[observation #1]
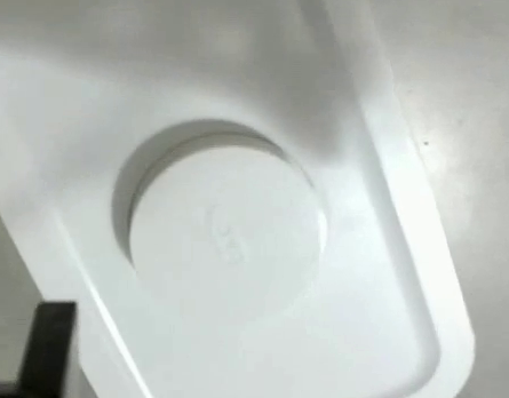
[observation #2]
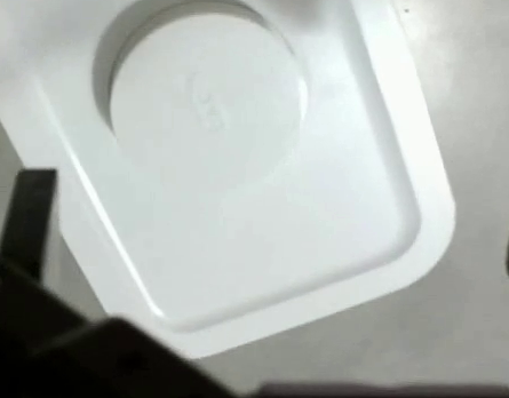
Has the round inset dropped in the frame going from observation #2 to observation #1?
yes
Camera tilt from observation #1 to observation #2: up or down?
down
